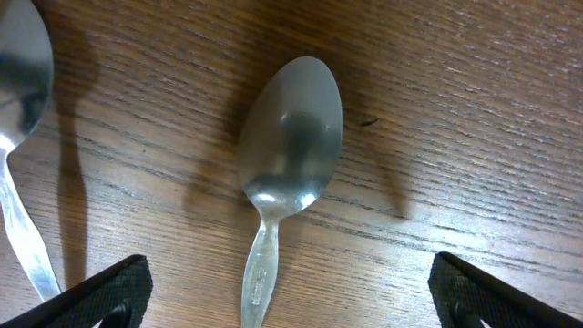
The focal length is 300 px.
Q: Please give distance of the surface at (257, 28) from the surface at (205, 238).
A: Estimated: 7.5 centimetres.
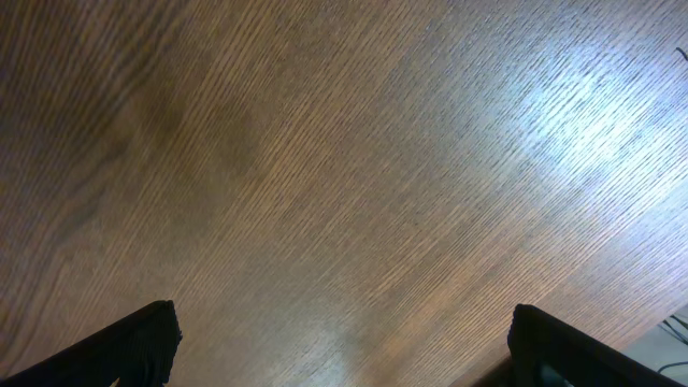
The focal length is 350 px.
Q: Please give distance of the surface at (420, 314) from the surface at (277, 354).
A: Estimated: 11.5 centimetres.
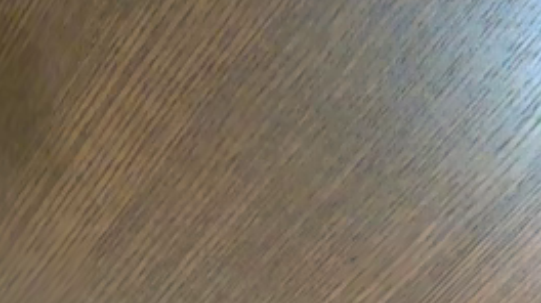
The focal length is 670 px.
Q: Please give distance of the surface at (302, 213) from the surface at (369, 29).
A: Estimated: 6.2 centimetres.
